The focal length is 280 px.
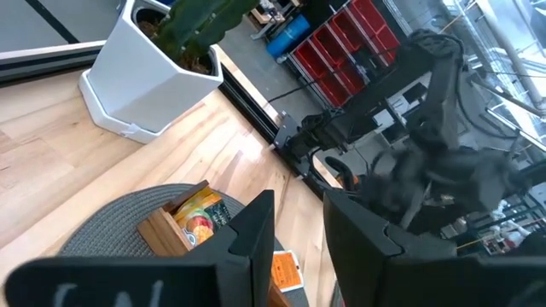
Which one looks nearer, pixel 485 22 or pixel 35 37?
pixel 35 37

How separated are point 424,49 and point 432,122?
20.5 centimetres

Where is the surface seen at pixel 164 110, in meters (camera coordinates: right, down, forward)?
(-0.142, -0.058, 0.353)

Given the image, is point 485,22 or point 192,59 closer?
point 192,59

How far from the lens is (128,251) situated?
0.955 feet

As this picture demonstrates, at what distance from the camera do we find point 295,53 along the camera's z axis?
426.6cm

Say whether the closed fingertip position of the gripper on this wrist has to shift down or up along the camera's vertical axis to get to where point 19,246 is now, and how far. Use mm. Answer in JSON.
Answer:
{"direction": "down", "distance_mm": 57}

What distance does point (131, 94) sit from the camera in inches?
12.64

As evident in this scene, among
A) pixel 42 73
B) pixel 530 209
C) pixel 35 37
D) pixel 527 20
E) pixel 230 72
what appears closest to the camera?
pixel 42 73

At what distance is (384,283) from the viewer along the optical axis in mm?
60

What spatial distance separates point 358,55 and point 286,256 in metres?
4.307

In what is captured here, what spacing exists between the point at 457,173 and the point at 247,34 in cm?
407.9

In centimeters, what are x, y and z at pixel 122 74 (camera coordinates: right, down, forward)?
(-17.5, -9.3, 31.3)

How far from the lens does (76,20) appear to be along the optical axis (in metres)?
1.603

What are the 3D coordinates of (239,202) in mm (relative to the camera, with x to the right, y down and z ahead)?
(-62, 80, 474)

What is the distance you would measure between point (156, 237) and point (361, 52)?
448.0cm

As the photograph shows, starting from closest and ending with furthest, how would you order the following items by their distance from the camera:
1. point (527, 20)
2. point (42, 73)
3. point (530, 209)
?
point (42, 73)
point (527, 20)
point (530, 209)

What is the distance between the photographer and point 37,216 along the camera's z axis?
25.0 centimetres

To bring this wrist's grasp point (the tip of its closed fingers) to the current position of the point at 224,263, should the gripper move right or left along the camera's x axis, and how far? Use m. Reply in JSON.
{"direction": "left", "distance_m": 0.020}

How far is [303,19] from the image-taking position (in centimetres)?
400.9

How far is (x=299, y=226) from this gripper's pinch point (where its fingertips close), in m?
0.495

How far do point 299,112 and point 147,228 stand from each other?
3515 millimetres

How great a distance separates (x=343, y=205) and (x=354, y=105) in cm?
57.2

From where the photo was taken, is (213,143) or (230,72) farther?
(230,72)

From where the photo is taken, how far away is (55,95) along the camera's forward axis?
1.072 ft

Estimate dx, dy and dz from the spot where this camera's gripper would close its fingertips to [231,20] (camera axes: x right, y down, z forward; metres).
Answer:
(-0.060, -0.174, 0.203)

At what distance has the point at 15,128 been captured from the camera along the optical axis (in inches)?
10.85
